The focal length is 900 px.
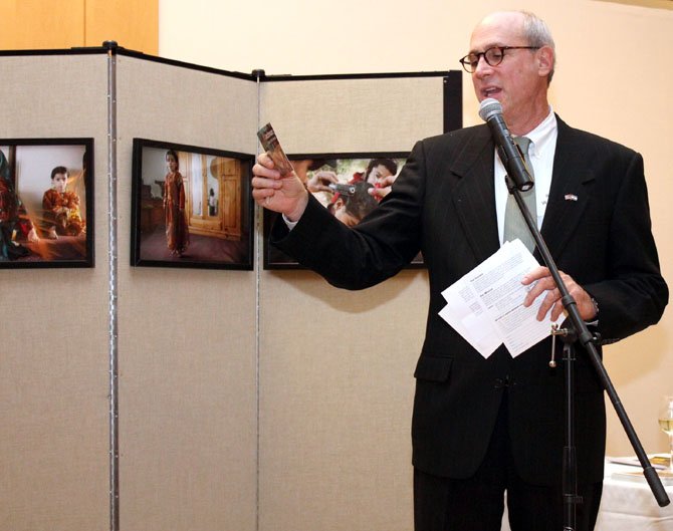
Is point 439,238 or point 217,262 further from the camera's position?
point 217,262

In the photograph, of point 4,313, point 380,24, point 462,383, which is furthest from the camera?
point 380,24

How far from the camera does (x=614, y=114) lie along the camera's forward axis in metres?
5.42

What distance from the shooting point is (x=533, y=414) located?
1.98m

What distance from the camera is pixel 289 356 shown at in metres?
3.68

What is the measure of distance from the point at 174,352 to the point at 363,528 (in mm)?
1057

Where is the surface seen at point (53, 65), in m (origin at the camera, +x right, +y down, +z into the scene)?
(-1.04, -0.74, 3.33)

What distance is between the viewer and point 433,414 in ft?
6.70

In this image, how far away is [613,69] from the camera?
543 cm

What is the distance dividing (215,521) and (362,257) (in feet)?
6.08

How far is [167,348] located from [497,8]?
117 inches

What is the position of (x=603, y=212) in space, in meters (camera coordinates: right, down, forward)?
(0.62, -0.12, 2.11)

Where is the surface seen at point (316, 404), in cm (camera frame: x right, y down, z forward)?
(-8, 56, 368)

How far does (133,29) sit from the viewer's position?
15.0 ft

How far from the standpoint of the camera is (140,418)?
3359mm

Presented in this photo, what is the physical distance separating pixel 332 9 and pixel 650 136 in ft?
6.82

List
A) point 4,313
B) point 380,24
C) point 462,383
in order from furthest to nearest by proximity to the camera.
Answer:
1. point 380,24
2. point 4,313
3. point 462,383

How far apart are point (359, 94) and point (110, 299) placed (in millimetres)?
1292

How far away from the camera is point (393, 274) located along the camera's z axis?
7.34 feet

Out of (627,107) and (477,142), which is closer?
(477,142)

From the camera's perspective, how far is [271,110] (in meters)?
3.71

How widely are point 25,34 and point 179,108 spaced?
4.68 feet
